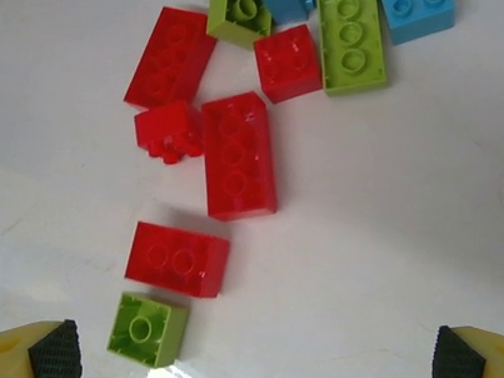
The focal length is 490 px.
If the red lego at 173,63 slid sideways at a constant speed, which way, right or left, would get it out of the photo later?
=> Right
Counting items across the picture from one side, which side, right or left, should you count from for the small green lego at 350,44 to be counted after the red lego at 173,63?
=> Left
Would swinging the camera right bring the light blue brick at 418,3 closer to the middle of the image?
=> Yes
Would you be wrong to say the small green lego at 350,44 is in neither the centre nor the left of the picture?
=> No
